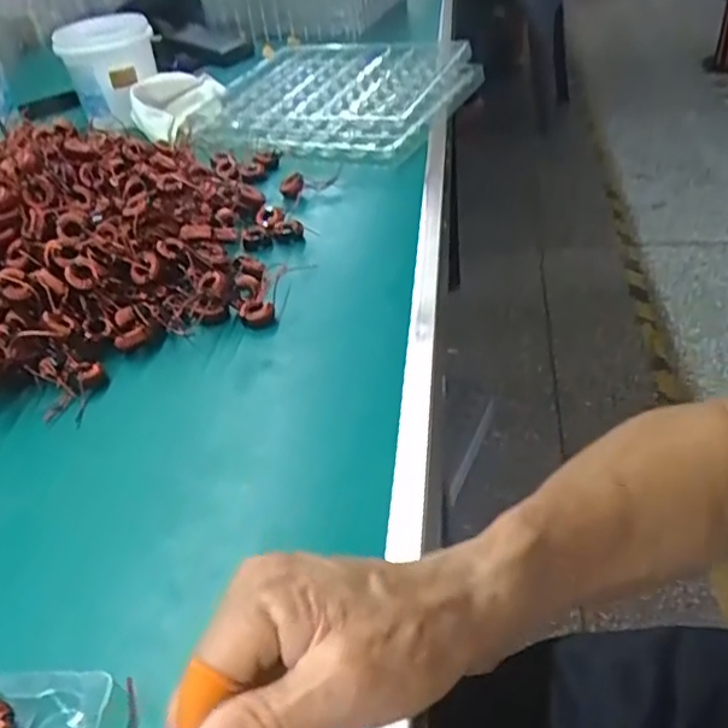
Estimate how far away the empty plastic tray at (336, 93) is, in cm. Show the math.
Opposite edges: (220, 101), (470, 95)
Real size ≈ 31.7 cm
Size in the image = sqrt((470 - 220)^2 + (101 - 95)^2) = 250 px
Focal length ≈ 720 px
Distance = focal length * real size / size in the image = 720 * 31.7 / 250 = 91.3 cm
